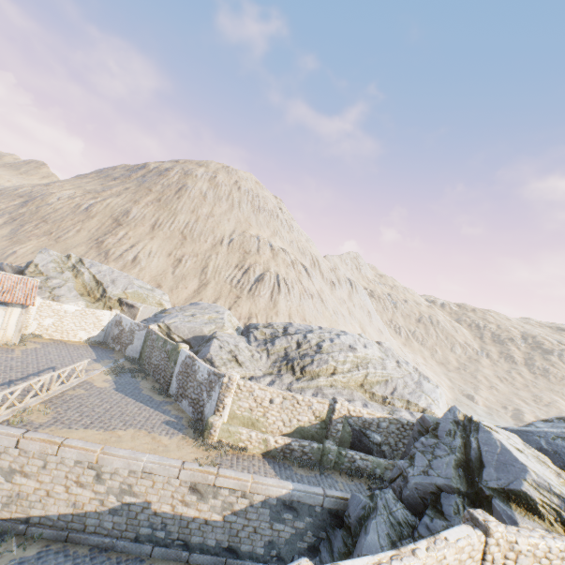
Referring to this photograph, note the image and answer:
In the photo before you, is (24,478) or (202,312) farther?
(202,312)

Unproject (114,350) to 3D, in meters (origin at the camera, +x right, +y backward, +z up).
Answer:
(-14.68, -26.11, -6.03)

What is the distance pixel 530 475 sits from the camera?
1005 centimetres

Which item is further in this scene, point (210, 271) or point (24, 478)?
point (210, 271)

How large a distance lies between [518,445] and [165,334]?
78.8 ft

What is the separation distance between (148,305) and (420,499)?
90.7ft

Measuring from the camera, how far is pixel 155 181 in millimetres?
78951

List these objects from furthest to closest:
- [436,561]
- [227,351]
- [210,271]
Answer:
[210,271] > [227,351] > [436,561]

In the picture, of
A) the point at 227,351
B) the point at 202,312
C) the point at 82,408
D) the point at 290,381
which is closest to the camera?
the point at 82,408

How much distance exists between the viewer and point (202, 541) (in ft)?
38.2

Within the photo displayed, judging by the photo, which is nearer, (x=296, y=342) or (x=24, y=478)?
(x=24, y=478)

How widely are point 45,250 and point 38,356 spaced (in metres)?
18.0

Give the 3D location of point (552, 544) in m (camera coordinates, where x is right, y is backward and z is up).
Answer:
(7.11, -7.74, -6.93)

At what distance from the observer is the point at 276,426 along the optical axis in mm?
15531

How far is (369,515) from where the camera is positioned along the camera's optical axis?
1102 centimetres

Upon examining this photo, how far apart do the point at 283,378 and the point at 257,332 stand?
7.37 m

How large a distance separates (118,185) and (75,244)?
2946 cm

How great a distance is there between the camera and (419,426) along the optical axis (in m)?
15.0

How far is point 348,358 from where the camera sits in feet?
76.9

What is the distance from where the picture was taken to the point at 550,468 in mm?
11118

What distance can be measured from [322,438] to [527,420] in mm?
81908

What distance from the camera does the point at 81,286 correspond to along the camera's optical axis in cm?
3039

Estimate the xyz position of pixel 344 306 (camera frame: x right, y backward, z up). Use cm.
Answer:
(1587, -7698, -641)
